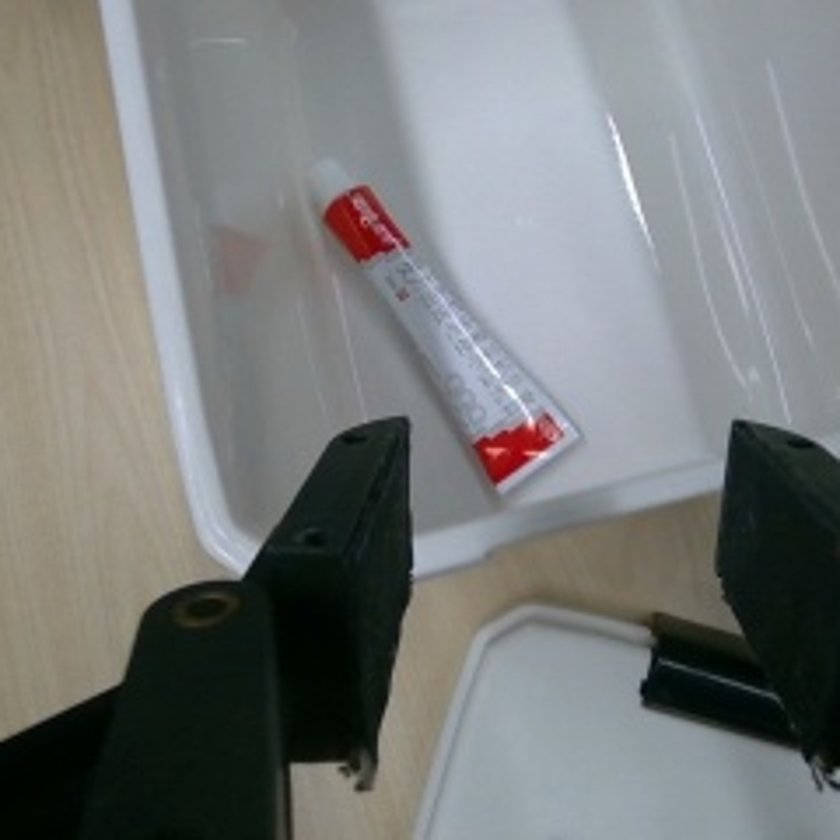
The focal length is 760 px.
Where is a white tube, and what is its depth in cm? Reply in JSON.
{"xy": [442, 327], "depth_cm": 26.5}
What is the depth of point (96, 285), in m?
0.293
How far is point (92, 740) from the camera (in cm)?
6.3
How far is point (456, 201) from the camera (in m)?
0.290
